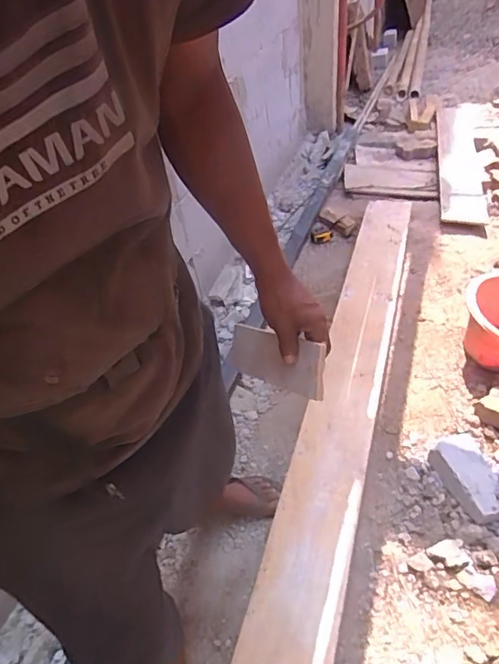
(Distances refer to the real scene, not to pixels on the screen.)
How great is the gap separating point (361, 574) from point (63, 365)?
94.9 centimetres

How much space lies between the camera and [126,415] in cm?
44.8

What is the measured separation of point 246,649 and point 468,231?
1.59 m

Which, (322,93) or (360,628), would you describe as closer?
(360,628)

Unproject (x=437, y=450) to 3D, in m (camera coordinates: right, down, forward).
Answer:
(0.458, 0.289, 1.209)

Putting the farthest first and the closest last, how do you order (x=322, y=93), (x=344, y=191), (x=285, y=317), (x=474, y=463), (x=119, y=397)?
(x=322, y=93)
(x=344, y=191)
(x=474, y=463)
(x=285, y=317)
(x=119, y=397)

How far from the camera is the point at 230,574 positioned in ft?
3.59

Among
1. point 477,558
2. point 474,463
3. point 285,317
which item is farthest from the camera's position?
point 474,463

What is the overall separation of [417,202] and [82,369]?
1966 mm

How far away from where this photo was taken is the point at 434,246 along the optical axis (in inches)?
72.03

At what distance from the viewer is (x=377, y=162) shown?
2.31 meters

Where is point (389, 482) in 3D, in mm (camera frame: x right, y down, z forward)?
(341, 367, 1209)

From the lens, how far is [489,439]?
1.25 m

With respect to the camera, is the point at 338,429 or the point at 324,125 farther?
the point at 324,125

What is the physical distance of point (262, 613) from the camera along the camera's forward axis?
94.1 cm

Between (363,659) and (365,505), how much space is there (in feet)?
1.05

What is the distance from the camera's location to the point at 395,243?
173.6cm

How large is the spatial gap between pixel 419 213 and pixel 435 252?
0.30 metres

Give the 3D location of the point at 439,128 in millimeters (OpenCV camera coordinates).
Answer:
(925, -992, 2412)

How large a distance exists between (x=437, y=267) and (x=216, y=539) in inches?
46.28

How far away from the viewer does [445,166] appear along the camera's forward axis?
219.6 cm

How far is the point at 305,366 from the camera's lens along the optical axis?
2.006ft

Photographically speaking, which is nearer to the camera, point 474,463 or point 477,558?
point 477,558
